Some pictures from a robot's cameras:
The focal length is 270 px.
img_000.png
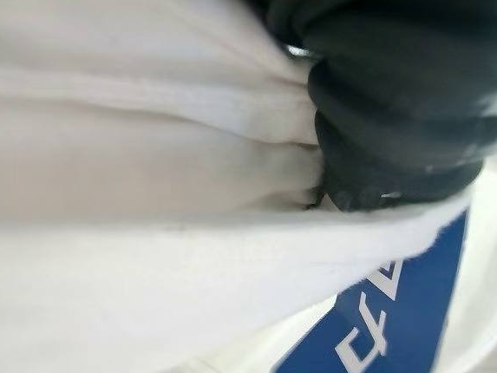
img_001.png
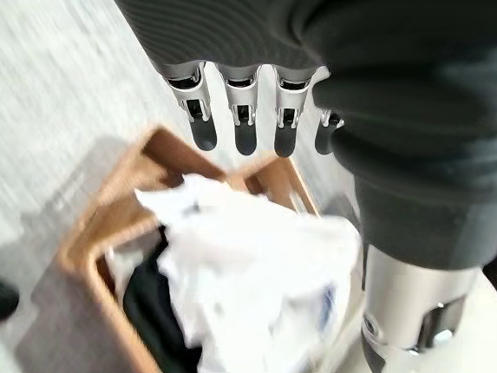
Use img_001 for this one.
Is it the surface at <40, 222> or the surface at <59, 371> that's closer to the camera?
The surface at <59, 371>
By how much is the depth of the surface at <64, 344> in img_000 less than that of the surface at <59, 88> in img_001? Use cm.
50.5 cm
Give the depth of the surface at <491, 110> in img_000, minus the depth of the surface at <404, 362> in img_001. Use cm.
-2.9 cm
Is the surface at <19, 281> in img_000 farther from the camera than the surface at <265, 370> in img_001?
Nope
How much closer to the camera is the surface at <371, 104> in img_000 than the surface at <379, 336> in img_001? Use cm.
2.0 cm
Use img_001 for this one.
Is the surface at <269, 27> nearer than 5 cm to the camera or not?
Nope
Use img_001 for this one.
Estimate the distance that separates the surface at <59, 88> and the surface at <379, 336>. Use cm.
About 71.0 cm
